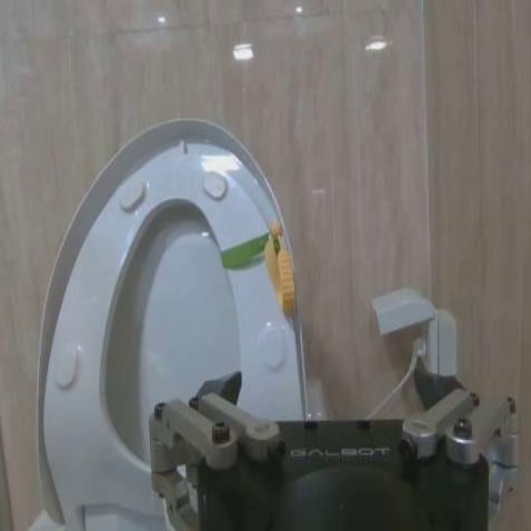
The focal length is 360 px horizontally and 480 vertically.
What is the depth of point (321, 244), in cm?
84.6
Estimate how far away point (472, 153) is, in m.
0.61
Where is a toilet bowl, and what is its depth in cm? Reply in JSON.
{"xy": [148, 317], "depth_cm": 57.7}
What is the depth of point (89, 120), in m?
0.82
